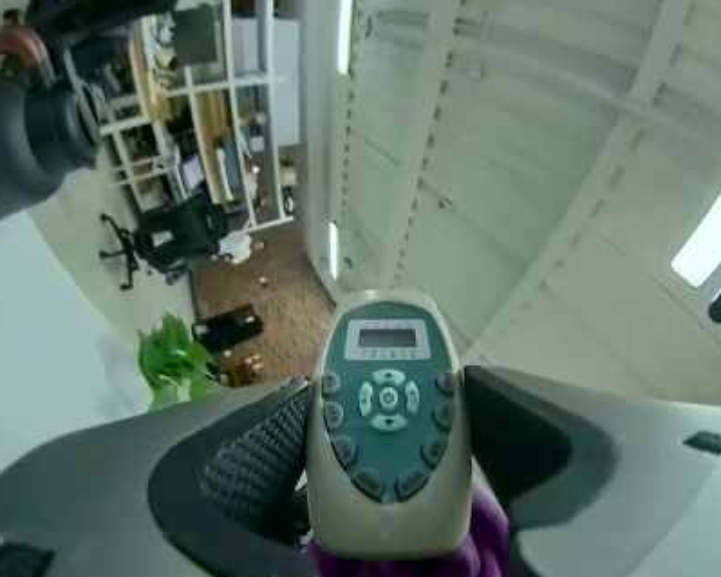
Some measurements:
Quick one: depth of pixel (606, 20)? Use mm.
662 millimeters
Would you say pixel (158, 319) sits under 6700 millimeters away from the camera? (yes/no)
yes
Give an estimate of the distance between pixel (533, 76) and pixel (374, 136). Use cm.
203.9 centimeters
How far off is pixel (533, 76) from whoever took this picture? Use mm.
1195 millimeters
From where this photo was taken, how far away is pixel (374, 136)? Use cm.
293.2 centimeters
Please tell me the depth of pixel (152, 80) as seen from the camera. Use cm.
134.0 centimeters
